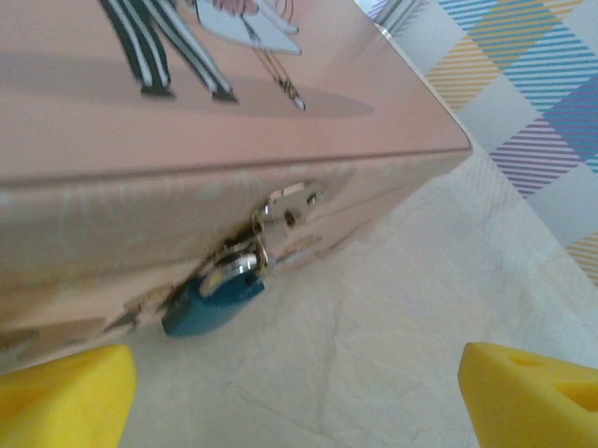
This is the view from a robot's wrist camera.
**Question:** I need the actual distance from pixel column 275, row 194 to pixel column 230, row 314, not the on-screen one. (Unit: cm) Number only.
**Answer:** 5.4

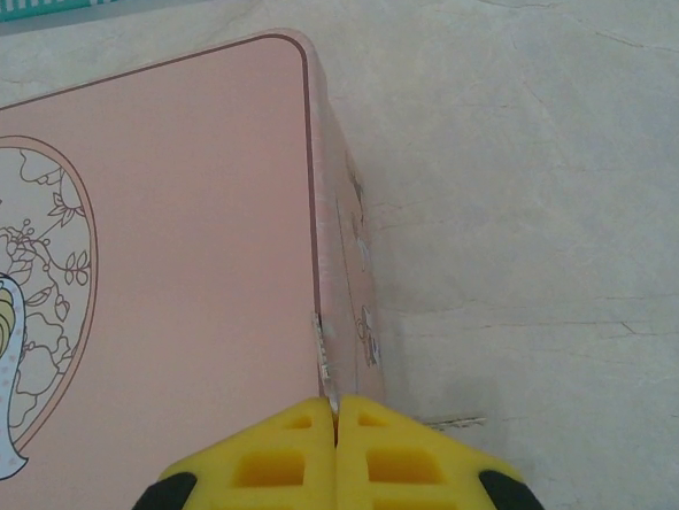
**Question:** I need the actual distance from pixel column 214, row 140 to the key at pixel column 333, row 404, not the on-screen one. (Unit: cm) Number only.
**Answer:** 7.8

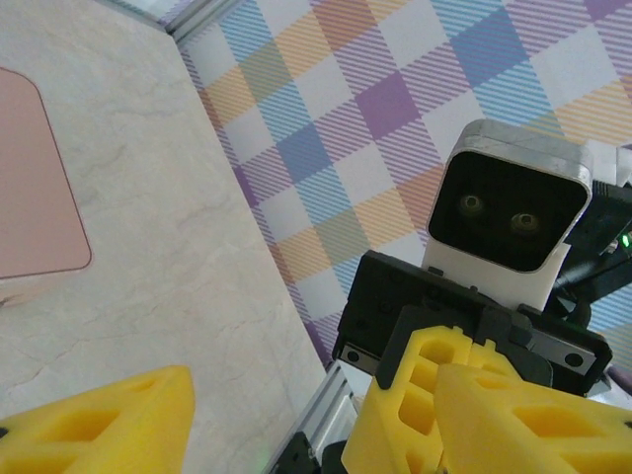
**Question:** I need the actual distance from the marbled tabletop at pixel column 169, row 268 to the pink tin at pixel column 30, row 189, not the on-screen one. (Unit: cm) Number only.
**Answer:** 22.4

